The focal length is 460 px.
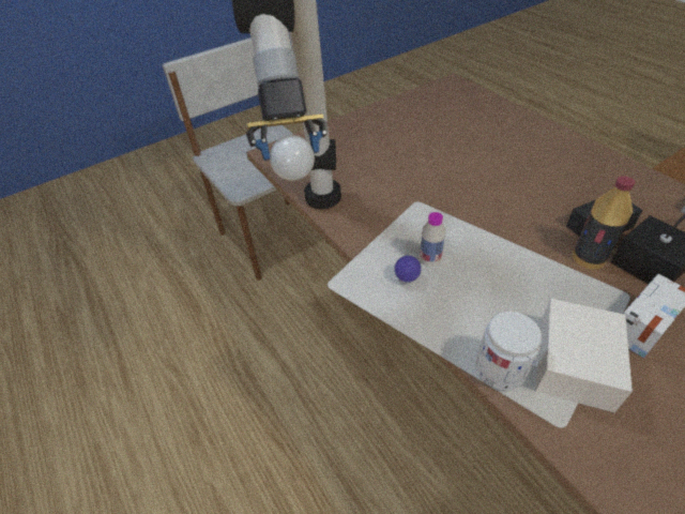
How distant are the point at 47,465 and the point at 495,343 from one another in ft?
5.139

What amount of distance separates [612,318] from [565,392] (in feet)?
0.523

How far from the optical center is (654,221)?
0.962 m

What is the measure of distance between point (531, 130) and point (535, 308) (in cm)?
69.2

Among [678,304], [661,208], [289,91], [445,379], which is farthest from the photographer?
[445,379]

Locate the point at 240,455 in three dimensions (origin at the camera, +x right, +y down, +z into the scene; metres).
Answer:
(-0.339, 0.659, 1.523)

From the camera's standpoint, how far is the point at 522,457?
1476mm

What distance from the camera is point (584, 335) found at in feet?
2.562

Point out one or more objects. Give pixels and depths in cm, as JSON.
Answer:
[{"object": "bottle", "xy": [432, 240], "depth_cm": 95.0}, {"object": "jar", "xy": [507, 350], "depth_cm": 71.8}, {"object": "ball", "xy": [407, 269], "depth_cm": 93.9}]

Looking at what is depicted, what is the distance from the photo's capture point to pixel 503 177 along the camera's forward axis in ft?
4.003

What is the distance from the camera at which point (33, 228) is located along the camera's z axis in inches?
94.18

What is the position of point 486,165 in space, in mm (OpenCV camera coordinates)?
(395, -251, 1261)

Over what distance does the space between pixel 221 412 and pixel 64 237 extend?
4.500 ft

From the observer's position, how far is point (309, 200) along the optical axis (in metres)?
1.153

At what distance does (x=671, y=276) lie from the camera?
35.27 inches

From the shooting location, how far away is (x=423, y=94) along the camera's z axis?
156.1 centimetres

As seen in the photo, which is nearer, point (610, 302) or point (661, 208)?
point (610, 302)

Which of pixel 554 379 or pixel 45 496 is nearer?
pixel 554 379
